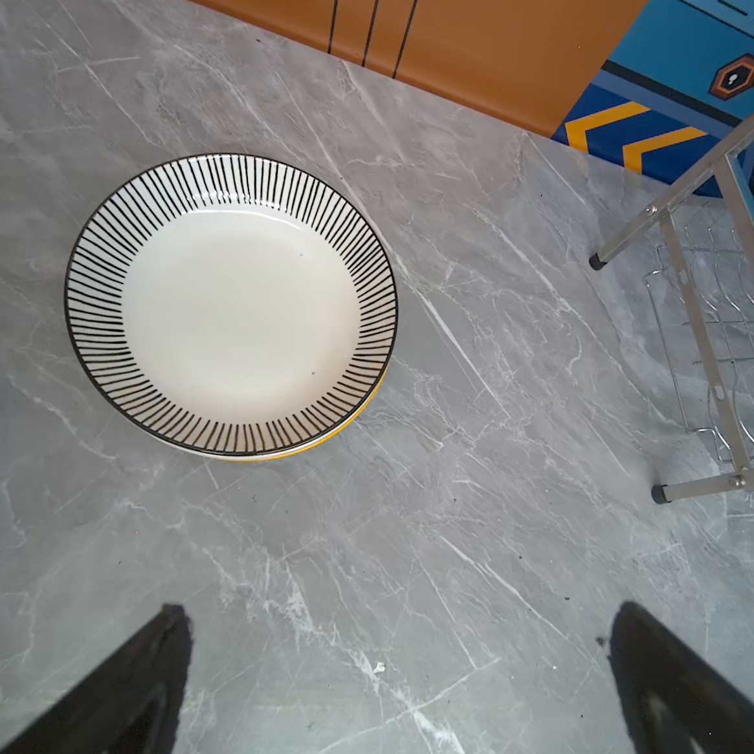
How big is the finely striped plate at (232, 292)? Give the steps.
True size ≈ 20.4 cm
Edge pixels: (186, 449), (275, 161)
Size in the image = √((275 - 186)² + (449 - 161)²) = 301 px
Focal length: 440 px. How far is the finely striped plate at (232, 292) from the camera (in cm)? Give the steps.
Depth = focal length × true size / size in the image = 440 × 20.4 / 301 = 29.8 cm
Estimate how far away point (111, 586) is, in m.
0.264
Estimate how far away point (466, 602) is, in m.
0.323
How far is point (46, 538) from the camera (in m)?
0.261
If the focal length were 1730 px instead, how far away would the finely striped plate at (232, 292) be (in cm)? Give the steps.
Depth = focal length × true size / size in the image = 1730 × 20.4 / 301 = 117.2 cm
